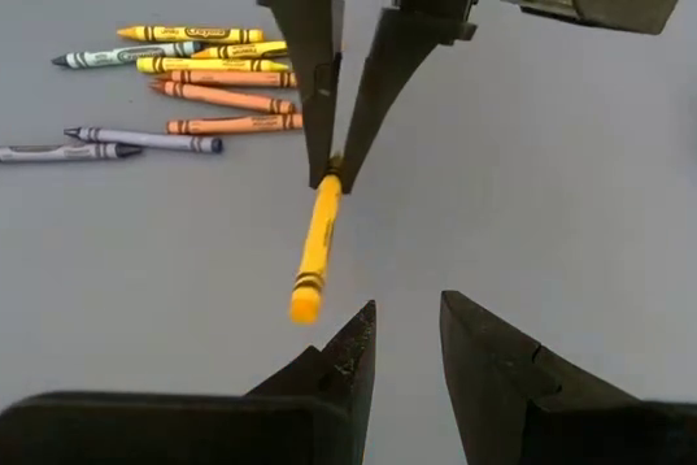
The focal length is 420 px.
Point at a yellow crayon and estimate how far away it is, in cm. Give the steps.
Position in the image: (139, 33)
Edges: (117, 32), (262, 37)
Span in pixels = sqrt((262 - 117)^2 + (37 - 32)^2) = 145 px
Real span: about 9.3 cm
Depth = focal length * real span / span in pixels = 420 * 9.3 / 145 = 26.9 cm
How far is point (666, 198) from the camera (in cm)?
23.7
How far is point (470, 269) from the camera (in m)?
0.224
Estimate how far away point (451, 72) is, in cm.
26.1
